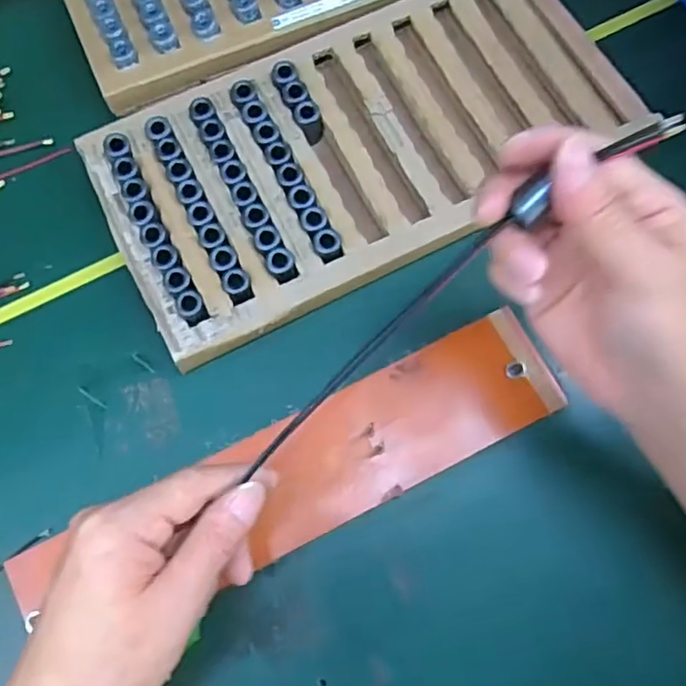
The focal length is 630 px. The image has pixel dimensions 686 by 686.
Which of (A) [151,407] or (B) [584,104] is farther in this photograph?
(B) [584,104]

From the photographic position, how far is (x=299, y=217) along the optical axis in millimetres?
405

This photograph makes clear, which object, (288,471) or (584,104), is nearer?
(288,471)

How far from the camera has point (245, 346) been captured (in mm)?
409

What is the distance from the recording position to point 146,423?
39.6 cm

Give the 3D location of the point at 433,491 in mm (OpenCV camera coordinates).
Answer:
(55, 90, 388)

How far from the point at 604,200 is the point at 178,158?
266 mm

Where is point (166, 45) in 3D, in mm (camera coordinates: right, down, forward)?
(-124, -209, 441)

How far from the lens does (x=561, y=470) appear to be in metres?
0.40

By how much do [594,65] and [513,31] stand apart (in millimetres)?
62

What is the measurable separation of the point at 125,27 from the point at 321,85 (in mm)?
149

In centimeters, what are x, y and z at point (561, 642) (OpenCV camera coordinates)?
(12.6, 17.4, 37.3)

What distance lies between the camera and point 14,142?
1.474 ft

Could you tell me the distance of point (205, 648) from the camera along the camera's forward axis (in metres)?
0.36

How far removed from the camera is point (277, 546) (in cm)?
37.5

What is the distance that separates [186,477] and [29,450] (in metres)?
0.16

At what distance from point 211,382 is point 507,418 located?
0.19 metres

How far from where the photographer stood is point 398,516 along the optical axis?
0.38 meters

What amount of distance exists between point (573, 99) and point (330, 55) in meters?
0.17

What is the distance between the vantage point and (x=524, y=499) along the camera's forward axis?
39.2cm

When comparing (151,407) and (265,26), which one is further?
(265,26)
